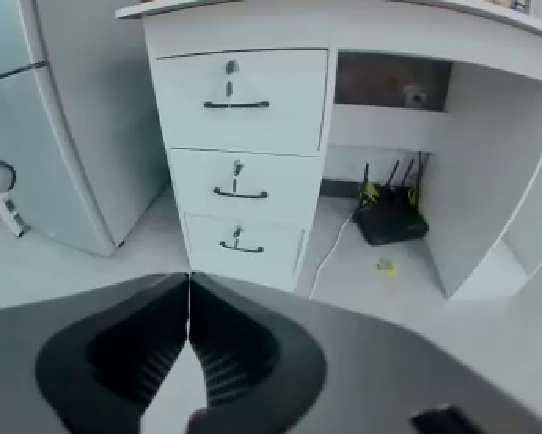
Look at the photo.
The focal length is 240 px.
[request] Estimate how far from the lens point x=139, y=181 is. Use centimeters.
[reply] It's about 81.7 cm away.
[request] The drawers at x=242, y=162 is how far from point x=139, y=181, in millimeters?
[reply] The distance is about 573 mm.
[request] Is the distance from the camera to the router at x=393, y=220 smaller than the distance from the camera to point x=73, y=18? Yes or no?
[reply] No.
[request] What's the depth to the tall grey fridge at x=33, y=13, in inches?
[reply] Roughly 8.3 in.
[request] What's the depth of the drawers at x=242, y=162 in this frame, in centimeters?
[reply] Maybe 46.3 cm.
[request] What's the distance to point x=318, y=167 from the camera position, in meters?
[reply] Looks like 0.463 m.
